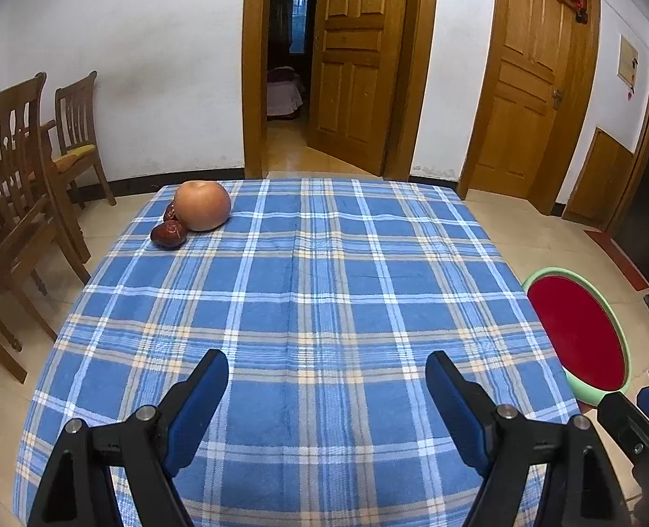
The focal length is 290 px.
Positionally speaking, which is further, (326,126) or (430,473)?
(326,126)

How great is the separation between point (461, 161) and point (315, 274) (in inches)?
66.30

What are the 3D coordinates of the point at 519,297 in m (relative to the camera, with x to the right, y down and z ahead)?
(0.236, 0.039, 0.289)

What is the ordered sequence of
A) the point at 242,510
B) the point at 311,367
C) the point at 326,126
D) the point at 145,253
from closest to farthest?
the point at 242,510 → the point at 311,367 → the point at 145,253 → the point at 326,126

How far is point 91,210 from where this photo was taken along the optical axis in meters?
1.513

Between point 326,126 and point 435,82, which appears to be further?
point 326,126

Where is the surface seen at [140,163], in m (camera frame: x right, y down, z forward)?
(-1.173, -0.651, 1.489)

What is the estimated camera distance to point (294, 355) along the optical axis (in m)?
0.229

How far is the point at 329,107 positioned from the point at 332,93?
11.8 cm

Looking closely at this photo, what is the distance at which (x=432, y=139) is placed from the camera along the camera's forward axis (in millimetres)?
1499

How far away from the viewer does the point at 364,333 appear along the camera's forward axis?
0.250 m

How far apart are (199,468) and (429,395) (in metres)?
0.184

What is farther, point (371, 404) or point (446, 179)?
point (446, 179)

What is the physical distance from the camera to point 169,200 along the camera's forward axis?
42.7 cm

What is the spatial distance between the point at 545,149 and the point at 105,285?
2.635 meters

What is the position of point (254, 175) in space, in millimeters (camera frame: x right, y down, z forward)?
(-425, -531, 1647)

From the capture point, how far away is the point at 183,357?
21.8cm

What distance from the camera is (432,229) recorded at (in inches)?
15.04

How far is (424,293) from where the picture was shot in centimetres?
29.1

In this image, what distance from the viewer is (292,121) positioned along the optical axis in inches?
120.68

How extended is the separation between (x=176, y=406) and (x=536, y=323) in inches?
13.60

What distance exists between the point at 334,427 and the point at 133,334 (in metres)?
0.205

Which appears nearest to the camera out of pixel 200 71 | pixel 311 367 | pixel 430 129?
pixel 311 367
